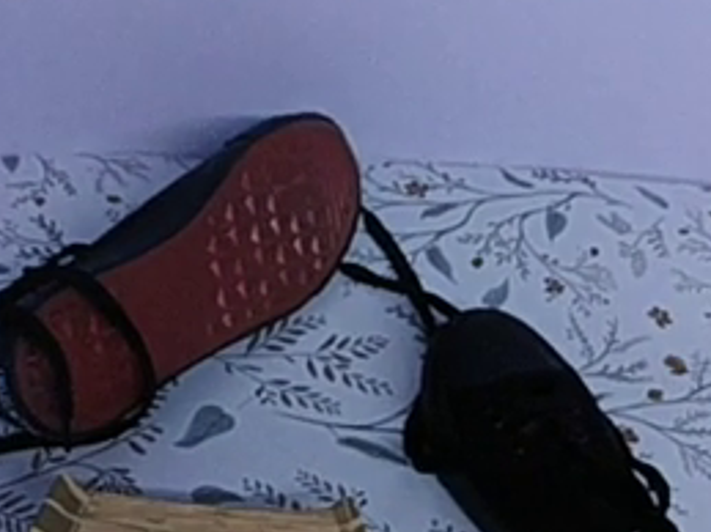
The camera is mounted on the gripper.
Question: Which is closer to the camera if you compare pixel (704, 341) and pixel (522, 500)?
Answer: pixel (522, 500)

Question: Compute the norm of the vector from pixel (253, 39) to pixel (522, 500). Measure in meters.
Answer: ~0.304 meters

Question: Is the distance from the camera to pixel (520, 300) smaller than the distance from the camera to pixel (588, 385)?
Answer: nope

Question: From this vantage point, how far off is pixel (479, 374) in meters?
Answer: ~0.435 meters

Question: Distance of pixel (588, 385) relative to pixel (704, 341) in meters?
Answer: ~0.137 meters

